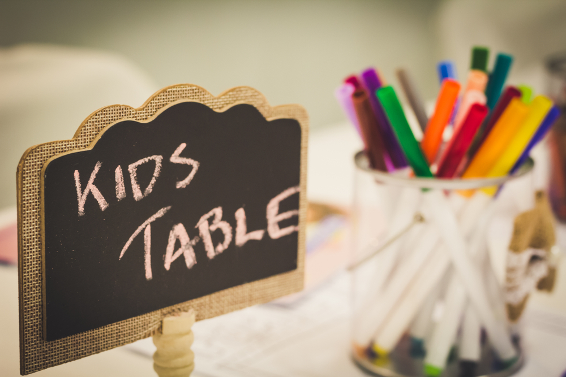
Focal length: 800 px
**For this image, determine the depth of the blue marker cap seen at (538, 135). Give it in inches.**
Approx. 14.5 in.

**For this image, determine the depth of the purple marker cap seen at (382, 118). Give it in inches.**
Approx. 14.5 in.

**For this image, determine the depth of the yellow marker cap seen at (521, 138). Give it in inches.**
Approx. 13.9 in.

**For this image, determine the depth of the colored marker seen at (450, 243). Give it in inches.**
Approx. 14.3 in.

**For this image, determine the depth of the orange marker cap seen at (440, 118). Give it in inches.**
Approx. 14.2 in.

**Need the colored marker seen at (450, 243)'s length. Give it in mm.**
Approx. 134 mm.

